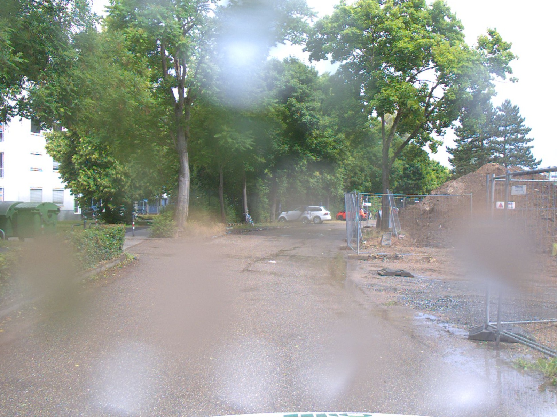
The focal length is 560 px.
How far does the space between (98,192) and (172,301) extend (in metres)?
30.5

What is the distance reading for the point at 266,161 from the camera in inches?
1483

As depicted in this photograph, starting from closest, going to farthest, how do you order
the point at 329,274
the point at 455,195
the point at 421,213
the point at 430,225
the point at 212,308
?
1. the point at 212,308
2. the point at 329,274
3. the point at 430,225
4. the point at 421,213
5. the point at 455,195

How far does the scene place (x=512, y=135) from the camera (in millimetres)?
78752

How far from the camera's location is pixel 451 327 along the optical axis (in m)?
7.94

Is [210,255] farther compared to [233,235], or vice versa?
[233,235]

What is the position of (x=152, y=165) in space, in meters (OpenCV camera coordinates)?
(-5.40, -1.78, 24.35)

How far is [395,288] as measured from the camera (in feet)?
38.9

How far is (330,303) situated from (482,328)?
2.84 metres

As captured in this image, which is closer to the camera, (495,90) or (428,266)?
(428,266)

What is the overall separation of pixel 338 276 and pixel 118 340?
751 cm

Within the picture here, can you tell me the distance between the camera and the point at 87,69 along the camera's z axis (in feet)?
32.7

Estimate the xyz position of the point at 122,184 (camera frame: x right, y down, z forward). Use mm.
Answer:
(-10406, -1519, 37821)

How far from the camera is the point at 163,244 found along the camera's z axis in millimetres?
23086

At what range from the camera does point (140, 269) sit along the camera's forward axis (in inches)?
564

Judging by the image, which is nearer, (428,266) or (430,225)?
(428,266)

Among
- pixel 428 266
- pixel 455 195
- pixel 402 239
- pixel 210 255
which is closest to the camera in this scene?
pixel 428 266

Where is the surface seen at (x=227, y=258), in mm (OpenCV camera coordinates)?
(-1636, 1505, 18033)

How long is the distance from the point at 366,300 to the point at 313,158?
27.6m

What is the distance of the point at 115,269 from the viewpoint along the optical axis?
13.9 metres

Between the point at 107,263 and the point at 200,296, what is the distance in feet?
14.2

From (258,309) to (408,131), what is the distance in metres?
19.8

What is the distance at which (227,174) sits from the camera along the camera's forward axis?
37864mm
